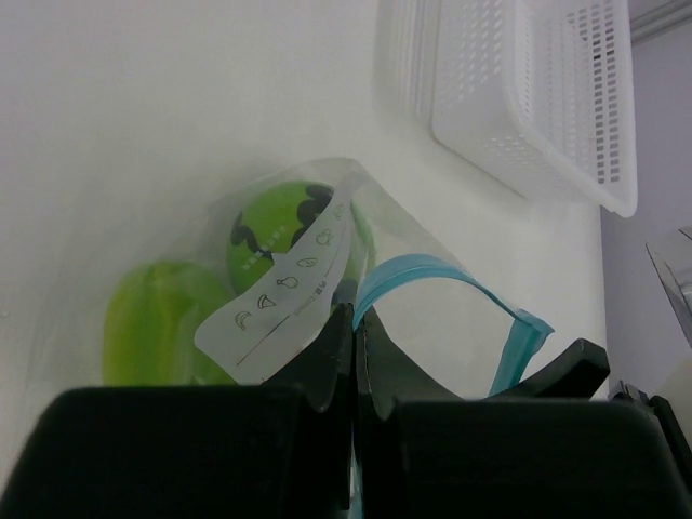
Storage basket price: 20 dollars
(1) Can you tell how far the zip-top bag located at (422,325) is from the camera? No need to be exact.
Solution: around 367 mm
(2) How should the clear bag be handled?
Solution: Grip it gently by its top edge and lift slowly so the contents don't spill out.
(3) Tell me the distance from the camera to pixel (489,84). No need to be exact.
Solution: around 317 mm
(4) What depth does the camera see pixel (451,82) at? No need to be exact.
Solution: around 372 mm
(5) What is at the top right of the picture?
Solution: It is a white plastic basket with small holes in its sides.
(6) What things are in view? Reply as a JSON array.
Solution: ["clear plastic bag", "round green object with dark markings", "yellow-green ridged object", "white basket", "black gripper", "white table"]
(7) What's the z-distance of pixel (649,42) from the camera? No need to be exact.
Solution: around 678 mm
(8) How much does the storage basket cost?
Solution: 20 dollars
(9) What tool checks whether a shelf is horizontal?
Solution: A spirit level
